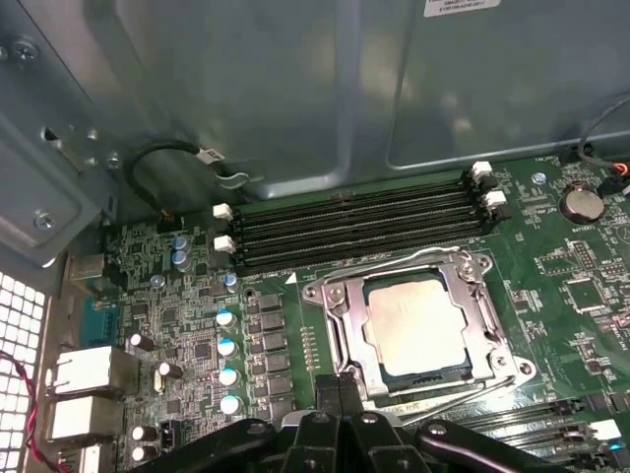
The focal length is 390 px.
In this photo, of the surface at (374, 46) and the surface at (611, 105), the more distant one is the surface at (611, 105).
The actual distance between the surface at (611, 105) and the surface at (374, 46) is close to 14.7 cm.
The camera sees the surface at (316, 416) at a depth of 11.2 cm.
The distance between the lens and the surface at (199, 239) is 22.5 cm.
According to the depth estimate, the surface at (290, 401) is 17.8 cm from the camera.
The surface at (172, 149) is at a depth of 18.8 cm.
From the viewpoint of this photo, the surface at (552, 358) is 18.6 cm away.
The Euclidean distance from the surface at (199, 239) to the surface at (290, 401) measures 10.4 cm.
